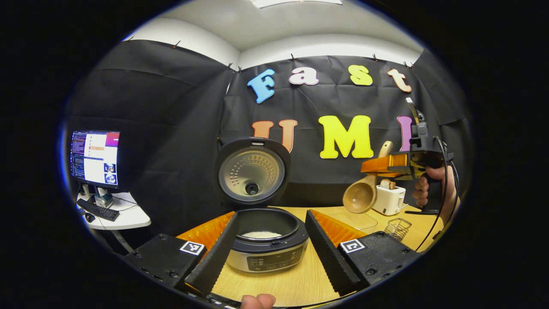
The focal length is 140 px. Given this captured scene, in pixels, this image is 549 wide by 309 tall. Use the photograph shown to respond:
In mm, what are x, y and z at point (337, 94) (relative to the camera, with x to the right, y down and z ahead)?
(402, -438, 718)

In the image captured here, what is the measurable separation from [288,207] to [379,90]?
3.431 ft

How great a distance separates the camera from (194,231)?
0.282 feet

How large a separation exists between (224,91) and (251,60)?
510 mm

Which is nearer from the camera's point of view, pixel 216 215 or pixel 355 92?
pixel 355 92

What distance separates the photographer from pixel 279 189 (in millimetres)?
416

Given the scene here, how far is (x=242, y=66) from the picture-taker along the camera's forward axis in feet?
3.363

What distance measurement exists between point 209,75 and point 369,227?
1398 mm

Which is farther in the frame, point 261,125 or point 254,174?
point 261,125

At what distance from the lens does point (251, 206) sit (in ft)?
1.309

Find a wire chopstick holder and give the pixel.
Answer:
(397,227)

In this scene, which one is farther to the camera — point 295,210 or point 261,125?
point 261,125

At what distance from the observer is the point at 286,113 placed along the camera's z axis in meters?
0.847

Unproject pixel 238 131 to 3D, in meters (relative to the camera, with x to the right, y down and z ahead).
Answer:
(-0.242, -0.189, 0.902)

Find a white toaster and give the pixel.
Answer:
[389, 199]

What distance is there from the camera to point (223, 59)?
2.930 ft

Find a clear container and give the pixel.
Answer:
(358, 221)

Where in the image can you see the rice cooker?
[266,246]

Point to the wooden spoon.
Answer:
(361, 198)

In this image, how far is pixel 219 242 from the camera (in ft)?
0.256

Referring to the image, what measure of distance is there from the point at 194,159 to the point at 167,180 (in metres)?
0.250

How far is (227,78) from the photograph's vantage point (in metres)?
0.942

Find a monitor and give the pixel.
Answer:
(94,156)
